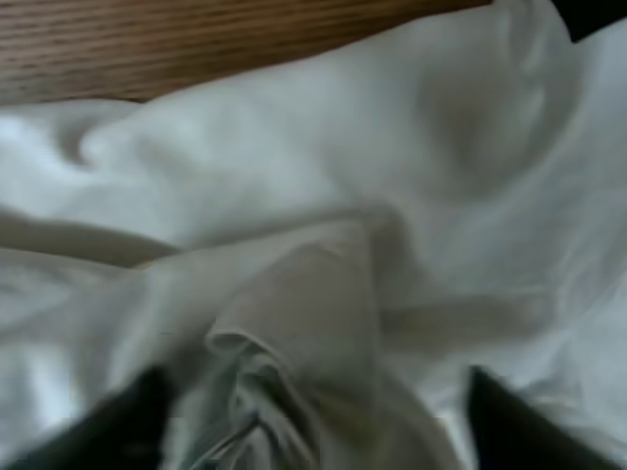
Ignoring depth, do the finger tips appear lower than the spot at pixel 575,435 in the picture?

No.

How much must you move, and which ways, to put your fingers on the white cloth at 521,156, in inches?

2.7 inches to the right, 1.3 inches up, 2.8 inches forward.

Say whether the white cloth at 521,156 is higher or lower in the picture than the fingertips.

Higher.

